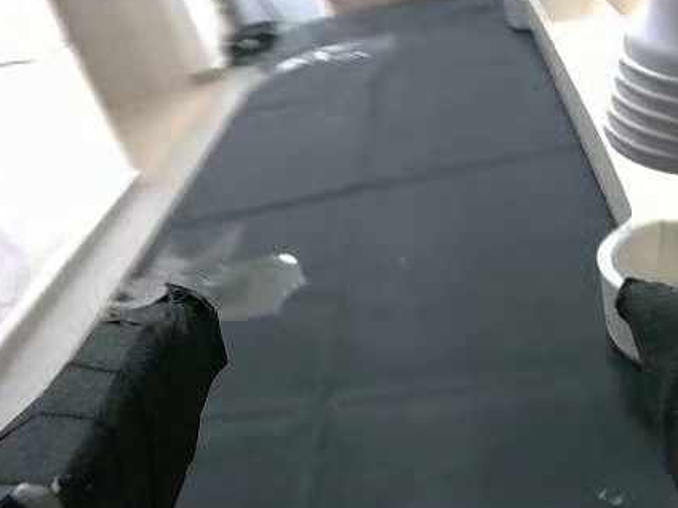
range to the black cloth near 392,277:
343 mm
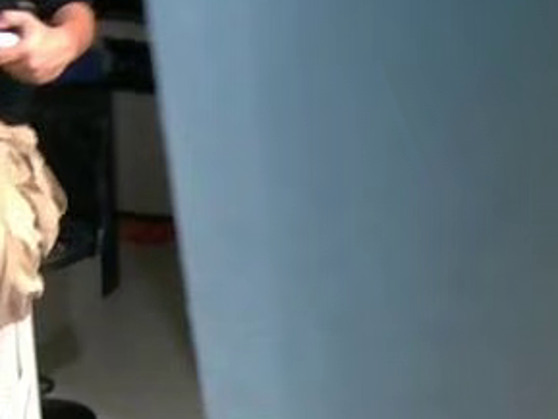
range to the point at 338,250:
44 mm
